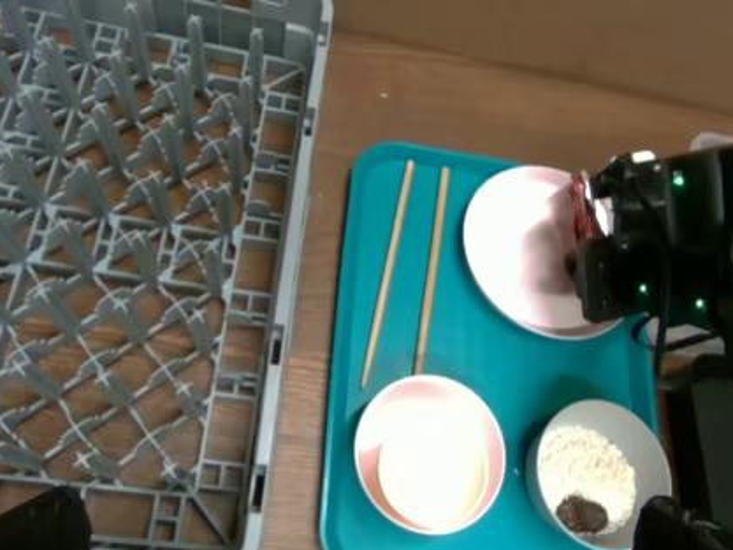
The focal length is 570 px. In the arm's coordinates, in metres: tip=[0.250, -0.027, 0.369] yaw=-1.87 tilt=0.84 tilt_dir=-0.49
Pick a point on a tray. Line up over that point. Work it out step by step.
Tray: at (347, 526)
Where the gripper would land: (265, 530)
Error right in the picture: about 0.067 m
Error up in the picture: about 0.005 m
Picture right, in the arm's axes = (cos(yaw), sin(yaw)) = (cos(-1.87), sin(-1.87)) = (-0.295, -0.956)
Picture up, in the arm's axes = (-sin(yaw), cos(yaw)) = (0.956, -0.295)
Move = error right * picture right + error up * picture up = 0.067 * (-0.295, -0.956) + 0.005 * (0.956, -0.295) = (-0.015, -0.066) m
Target = tip + move = (0.250, -0.027) + (-0.015, -0.066) = (0.235, -0.093) m
Length of the move = sqrt((-0.015)^2 + (-0.066)^2) = 0.068 m
Lined up to begin with (within 0.02 m)? 0.068 >= 0.02, so no
